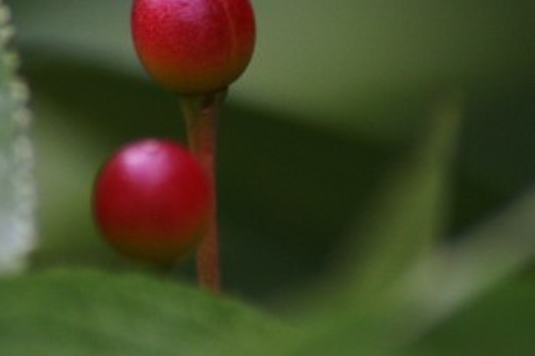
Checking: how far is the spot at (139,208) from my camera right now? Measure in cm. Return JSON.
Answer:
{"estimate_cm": 14.0}
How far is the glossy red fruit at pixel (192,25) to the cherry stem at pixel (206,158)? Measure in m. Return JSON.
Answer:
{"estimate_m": 0.009}
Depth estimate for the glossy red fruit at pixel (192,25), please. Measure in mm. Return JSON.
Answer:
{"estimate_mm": 154}
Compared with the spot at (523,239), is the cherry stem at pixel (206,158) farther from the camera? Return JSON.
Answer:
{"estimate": true}
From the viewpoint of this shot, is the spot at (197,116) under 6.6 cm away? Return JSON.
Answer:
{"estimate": false}
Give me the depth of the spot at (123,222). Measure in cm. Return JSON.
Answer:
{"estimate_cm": 14.1}
